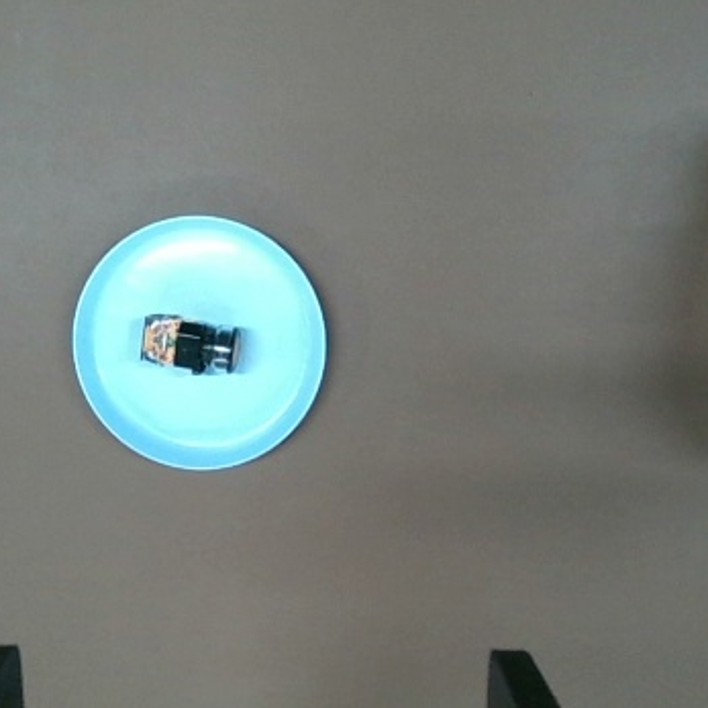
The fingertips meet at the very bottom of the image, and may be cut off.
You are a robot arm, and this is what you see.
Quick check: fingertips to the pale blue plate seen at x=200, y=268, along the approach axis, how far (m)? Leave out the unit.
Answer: 0.428
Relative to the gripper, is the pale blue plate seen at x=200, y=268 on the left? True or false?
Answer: true
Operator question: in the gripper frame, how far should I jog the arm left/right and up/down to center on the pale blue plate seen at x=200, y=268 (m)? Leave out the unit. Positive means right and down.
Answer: [-0.066, -0.117]
